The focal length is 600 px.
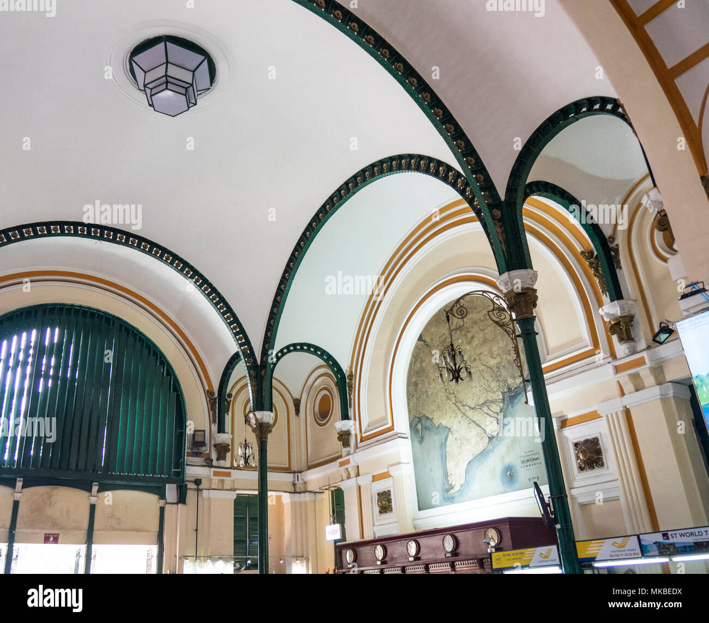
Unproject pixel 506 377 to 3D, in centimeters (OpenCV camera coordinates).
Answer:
(284, 124, 1127)

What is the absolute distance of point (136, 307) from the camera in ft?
51.2

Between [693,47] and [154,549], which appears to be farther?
[154,549]

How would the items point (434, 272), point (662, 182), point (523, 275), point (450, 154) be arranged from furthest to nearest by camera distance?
1. point (434, 272)
2. point (450, 154)
3. point (523, 275)
4. point (662, 182)

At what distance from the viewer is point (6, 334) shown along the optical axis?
13695 mm

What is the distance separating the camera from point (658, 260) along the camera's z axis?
9289 millimetres

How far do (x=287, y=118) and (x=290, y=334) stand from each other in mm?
6418

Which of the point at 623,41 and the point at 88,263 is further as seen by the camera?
the point at 88,263

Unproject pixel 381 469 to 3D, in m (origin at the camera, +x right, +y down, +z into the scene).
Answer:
(0.62, 3.65, 13.88)

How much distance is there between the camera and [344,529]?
1488 centimetres

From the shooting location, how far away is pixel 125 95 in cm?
973

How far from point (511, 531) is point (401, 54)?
682 cm

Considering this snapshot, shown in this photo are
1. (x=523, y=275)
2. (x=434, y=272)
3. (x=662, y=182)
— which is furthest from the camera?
(x=434, y=272)

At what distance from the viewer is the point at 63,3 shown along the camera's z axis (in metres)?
8.16

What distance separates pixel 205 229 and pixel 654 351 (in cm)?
877

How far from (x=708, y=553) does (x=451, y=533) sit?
16.4ft

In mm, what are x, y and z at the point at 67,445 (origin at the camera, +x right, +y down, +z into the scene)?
(-6557, 3057, 13734)

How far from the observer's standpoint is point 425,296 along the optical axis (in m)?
13.4

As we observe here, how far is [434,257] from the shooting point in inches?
526

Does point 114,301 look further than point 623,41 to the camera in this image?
Yes

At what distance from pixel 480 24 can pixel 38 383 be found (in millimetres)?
12000

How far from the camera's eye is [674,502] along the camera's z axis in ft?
26.9

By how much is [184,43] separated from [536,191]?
19.2 feet
